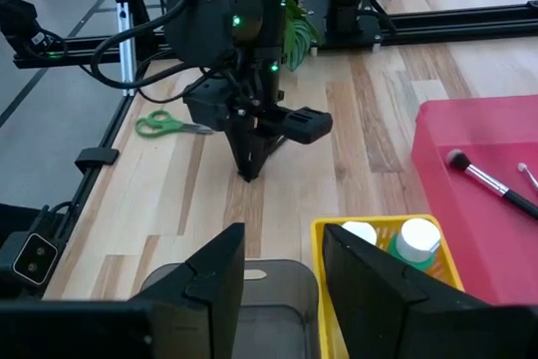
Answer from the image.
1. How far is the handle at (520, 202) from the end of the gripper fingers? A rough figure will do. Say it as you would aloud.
Three hundred fifty-nine millimetres
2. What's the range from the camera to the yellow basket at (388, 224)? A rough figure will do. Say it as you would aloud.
Two hundred ninety-eight millimetres
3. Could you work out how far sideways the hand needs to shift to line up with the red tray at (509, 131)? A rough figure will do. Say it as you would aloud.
Three hundred three millimetres to the right
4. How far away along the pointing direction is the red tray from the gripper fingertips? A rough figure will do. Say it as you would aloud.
Two hundred ninety-seven millimetres
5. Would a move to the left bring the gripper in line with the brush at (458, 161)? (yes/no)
No
